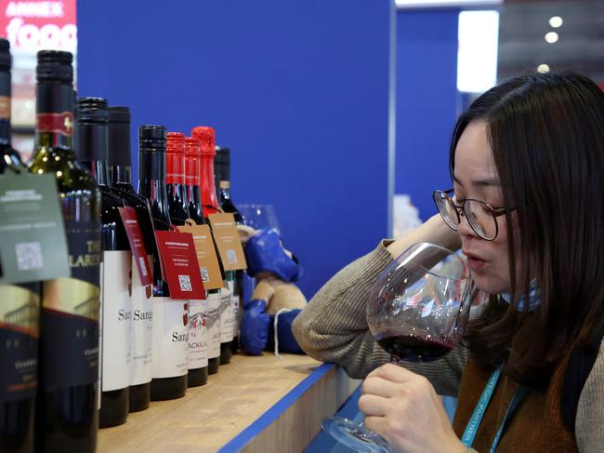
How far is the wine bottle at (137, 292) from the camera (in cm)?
103.8
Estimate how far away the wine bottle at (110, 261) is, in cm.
93.5
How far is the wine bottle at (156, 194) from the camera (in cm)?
113.2
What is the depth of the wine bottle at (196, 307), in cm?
124.9
